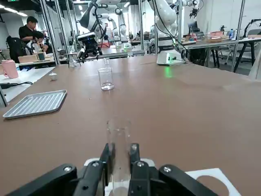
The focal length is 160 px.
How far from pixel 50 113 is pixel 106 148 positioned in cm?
53.2

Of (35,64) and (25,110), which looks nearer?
(25,110)

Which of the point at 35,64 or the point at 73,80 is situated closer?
the point at 73,80

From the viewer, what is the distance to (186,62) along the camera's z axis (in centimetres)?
127.7

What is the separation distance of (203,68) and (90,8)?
2.869ft

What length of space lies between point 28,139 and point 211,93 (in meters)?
0.661

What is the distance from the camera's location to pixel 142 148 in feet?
1.212

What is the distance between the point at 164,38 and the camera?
1213mm

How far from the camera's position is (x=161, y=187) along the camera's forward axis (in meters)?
0.098

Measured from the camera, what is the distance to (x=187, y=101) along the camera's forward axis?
0.588m

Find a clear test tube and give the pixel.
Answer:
(118, 147)

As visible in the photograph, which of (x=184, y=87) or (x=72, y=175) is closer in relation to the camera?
(x=72, y=175)

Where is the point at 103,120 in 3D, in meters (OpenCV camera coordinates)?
(-0.089, 0.065, 0.505)

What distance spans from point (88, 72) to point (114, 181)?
116.1cm

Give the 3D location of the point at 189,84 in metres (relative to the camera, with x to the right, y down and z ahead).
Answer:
(0.280, -0.075, 0.761)

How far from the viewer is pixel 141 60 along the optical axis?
1563mm

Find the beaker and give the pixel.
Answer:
(105,78)

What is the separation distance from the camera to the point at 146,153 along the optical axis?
0.352 m

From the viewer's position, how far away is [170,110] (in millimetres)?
533
